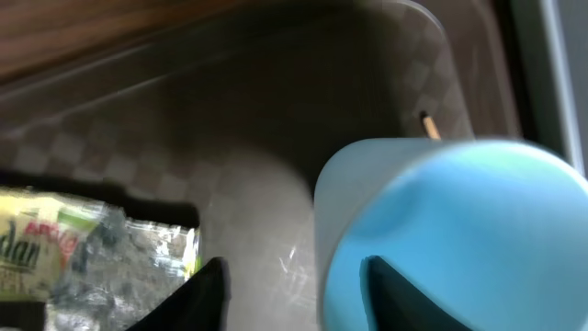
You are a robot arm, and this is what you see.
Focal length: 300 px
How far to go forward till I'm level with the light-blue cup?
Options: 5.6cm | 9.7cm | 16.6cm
5.6cm
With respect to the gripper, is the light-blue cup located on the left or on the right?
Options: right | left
right
